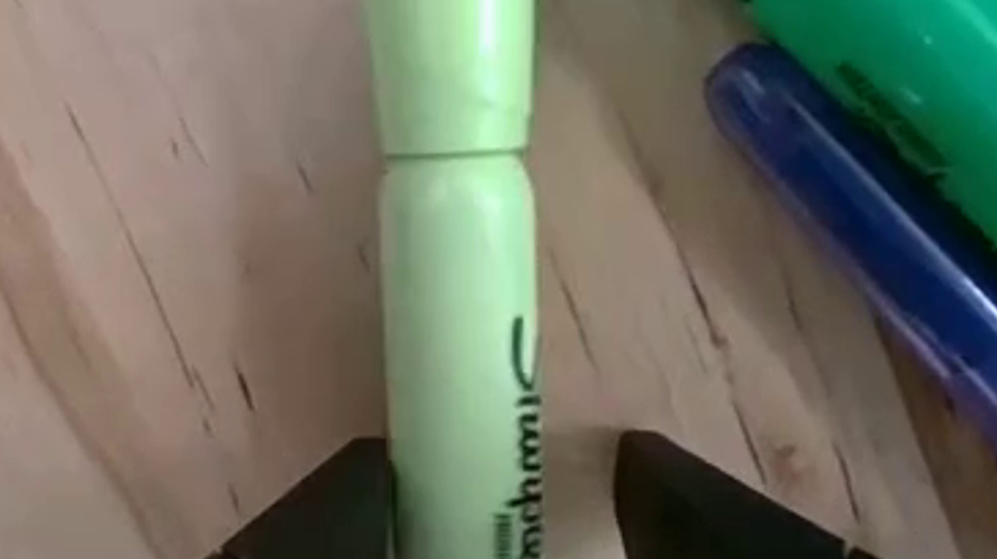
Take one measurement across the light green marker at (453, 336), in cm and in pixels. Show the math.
Real size ≈ 1.4 cm
Edges: (386, 337), (534, 335)
Size in pixels = √((534 - 386)² + (337 - 335)²) = 148 px
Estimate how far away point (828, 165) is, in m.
0.079
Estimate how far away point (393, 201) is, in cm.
8.2
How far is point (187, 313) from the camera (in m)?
0.085
